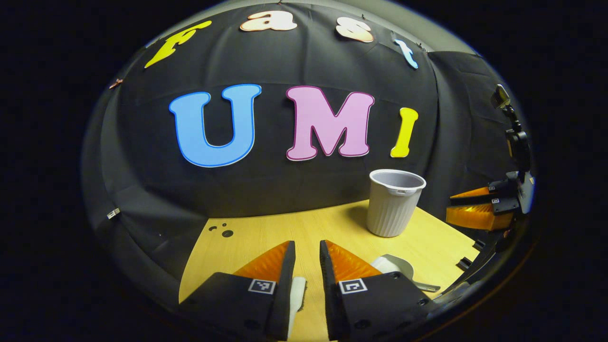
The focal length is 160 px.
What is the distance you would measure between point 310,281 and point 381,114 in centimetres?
75.9

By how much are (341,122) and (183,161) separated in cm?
59.7

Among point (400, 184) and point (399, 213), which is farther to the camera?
point (400, 184)

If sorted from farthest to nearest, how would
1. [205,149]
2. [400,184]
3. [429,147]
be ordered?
[429,147] > [400,184] > [205,149]

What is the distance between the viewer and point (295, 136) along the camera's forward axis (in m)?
0.496

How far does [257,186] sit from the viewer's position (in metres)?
0.542

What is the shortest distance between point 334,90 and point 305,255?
2.200ft

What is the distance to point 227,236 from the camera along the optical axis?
0.532 m

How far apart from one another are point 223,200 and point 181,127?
352 millimetres

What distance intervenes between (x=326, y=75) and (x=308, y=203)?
0.588 meters

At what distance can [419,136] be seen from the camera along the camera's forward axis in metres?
0.681

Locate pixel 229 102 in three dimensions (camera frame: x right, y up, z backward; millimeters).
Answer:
(-232, 252, -388)

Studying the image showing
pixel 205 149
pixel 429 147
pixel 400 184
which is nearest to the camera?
pixel 205 149

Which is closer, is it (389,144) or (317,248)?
(317,248)

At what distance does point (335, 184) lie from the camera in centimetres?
63.7

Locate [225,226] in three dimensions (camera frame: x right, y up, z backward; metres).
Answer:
(-0.360, -0.278, -0.593)

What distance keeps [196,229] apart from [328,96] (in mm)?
854

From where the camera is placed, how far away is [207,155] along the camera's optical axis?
1.404ft

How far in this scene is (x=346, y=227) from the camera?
1.962ft

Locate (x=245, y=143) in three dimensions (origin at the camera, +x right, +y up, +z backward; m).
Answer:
(-0.188, 0.111, -0.455)

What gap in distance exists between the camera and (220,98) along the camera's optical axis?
0.371m

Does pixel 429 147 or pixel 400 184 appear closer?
pixel 400 184

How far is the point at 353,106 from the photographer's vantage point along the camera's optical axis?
1.656 ft
